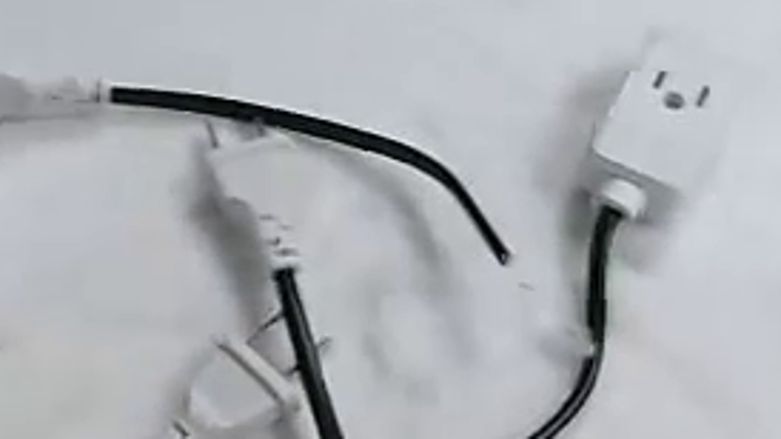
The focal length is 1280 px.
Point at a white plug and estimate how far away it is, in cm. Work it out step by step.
Position in the image: (657, 143)
Edges: (615, 104), (717, 159)
Apparent size = √((717 − 615)² + (159 − 104)²) = 116 px
Actual size ≈ 2.9 cm
Distance = focal length × actual size ÷ apparent size = 1280 × 2.9 ÷ 116 = 32.0 cm
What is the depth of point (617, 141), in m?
0.316
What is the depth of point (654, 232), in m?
0.327
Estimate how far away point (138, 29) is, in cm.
35.4
